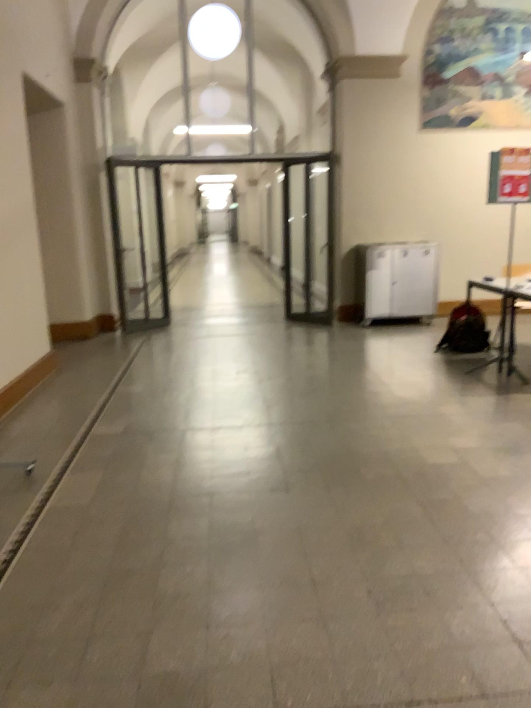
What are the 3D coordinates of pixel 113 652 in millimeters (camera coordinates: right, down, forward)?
(-491, 996, 1926)

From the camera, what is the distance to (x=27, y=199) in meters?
4.79

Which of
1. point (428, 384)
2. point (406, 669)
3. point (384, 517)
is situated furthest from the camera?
point (428, 384)

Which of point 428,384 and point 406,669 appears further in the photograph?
point 428,384

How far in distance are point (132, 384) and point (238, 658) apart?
3334 millimetres

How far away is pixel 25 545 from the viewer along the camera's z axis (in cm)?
259

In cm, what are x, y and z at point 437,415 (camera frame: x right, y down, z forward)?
(119, 47, 407)

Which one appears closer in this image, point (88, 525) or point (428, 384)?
point (88, 525)

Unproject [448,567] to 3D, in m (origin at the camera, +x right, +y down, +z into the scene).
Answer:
(0.72, 0.87, 2.34)

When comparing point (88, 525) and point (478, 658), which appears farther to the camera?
point (88, 525)

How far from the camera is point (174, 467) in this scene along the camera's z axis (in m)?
3.36

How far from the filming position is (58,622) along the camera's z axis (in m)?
2.08

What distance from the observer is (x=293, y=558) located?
2.43 meters

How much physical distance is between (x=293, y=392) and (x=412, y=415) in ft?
3.26

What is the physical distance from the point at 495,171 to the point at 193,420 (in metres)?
3.06

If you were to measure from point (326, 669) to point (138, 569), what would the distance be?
35.2 inches

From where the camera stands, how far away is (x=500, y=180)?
4.72 m

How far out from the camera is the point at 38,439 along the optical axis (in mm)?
3850

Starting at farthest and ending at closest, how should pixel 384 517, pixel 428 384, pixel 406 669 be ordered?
pixel 428 384 → pixel 384 517 → pixel 406 669

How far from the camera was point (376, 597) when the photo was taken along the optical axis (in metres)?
2.16

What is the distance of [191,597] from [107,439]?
1.81 metres

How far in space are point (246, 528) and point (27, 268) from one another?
3.12m

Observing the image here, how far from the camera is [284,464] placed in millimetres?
3354
